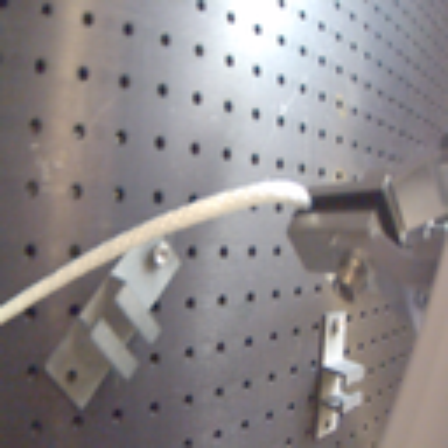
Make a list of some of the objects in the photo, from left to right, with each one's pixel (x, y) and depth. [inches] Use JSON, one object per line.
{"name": "silver metal bracket", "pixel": [92, 348], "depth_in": 7.5}
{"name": "silver metal bracket", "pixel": [337, 372], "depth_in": 11.7}

